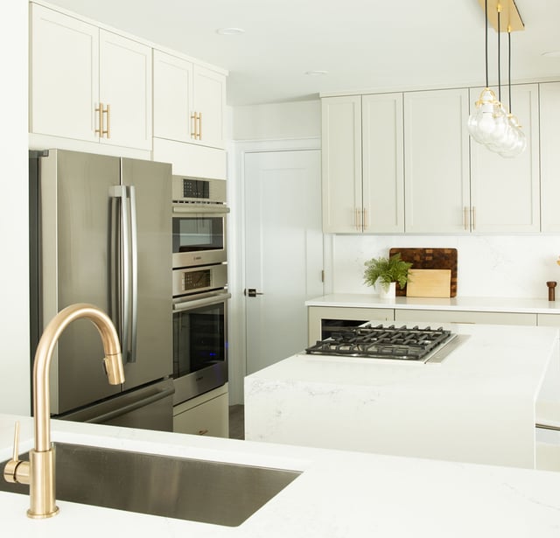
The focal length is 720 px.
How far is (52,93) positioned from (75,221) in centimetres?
60

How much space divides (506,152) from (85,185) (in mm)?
1771

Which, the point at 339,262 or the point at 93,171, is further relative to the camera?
the point at 339,262

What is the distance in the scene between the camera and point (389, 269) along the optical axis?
505 cm

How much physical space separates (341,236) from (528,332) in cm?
238

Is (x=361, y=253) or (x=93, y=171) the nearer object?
(x=93, y=171)

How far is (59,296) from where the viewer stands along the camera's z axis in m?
2.96

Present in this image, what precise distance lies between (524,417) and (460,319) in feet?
8.61

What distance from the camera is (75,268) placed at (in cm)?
304

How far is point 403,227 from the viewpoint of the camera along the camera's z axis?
5023mm

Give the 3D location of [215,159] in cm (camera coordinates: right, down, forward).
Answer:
(-40, -68, 445)

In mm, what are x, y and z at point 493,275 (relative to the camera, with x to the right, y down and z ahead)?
(1514, 44, 5113)

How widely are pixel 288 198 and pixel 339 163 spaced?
641mm

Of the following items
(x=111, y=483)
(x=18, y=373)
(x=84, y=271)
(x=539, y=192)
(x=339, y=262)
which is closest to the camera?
(x=111, y=483)

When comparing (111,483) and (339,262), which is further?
(339,262)

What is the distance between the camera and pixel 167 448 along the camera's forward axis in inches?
60.8

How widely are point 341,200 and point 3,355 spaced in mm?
3290

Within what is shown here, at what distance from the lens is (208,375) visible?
14.0 feet

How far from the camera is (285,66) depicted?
4.37 meters

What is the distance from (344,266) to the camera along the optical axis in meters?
5.51

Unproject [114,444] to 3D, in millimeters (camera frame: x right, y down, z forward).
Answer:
(-368, 390, 1597)

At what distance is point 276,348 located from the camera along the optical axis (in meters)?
5.72

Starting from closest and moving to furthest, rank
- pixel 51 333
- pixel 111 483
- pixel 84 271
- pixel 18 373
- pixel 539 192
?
1. pixel 51 333
2. pixel 111 483
3. pixel 18 373
4. pixel 84 271
5. pixel 539 192
